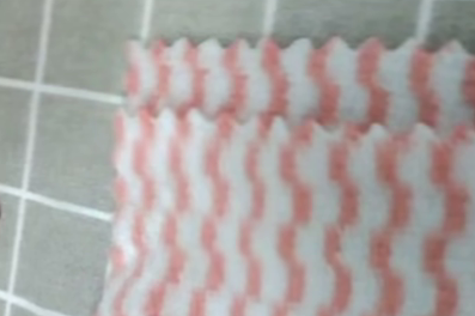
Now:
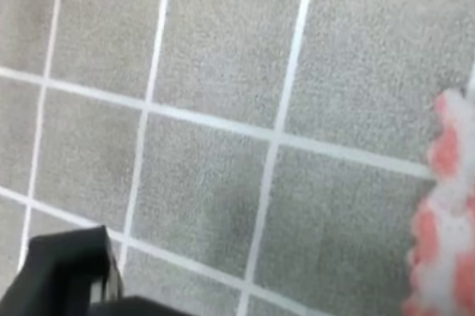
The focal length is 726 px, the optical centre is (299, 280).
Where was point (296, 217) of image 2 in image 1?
[54, 141]
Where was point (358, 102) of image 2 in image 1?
[86, 58]
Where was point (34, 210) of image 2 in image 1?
out of view
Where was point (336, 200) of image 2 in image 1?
[77, 126]
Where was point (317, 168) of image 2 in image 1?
[65, 105]
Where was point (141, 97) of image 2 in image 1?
out of view
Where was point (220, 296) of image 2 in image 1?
[10, 205]
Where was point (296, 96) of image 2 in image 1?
[51, 58]
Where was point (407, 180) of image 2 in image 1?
[117, 108]
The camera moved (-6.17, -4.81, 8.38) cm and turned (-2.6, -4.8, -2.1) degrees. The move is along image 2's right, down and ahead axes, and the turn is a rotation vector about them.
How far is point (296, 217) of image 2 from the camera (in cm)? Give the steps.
In image 1: (54, 141)
Lens distortion: small
Without the rotation = (54, 141) rotated by (2.6, 4.8, 2.1) degrees = (124, 103)
Parallax in x = 124 - 296 = -172 px
Pixels from centre = 124 - 299 = -175 px
Depth = (focal length · move right - pixels from centre · move ahead) / parallax = (726 · (-6.17) - (-175) · 8.38) / (-172) = (-4479.42 - (-1466.5)) / (-172) = -3012.92 / (-172) = 17.5 cm
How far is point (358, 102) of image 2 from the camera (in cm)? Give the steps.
In image 1: (86, 58)
Lens distortion: small
Without the rotation = (86, 58) rotated by (2.6, 4.8, 2.1) degrees = (157, 20)
Parallax in x = 157 - 358 = -201 px
Pixels from centre = 157 - 299 = -142 px
Depth = (focal length · move right - pixels from centre · move ahead) / parallax = (726 · (-6.17) - (-142) · 8.38) / (-201) = (-4479.42 - (-1189.96)) / (-201) = -3289.46 / (-201) = 16.4 cm
